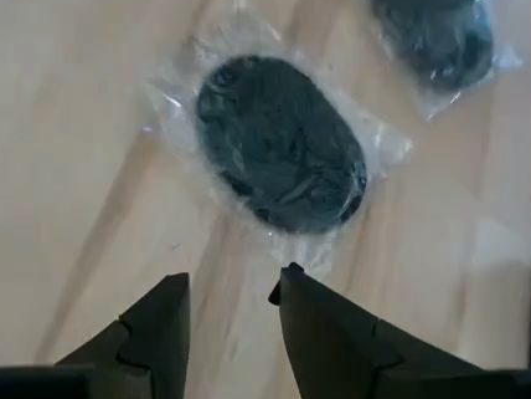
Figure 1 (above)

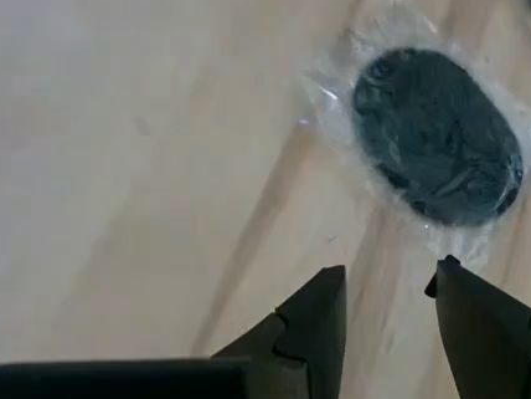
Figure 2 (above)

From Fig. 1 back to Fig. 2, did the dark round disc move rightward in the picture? Yes
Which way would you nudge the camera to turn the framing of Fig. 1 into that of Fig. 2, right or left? Left
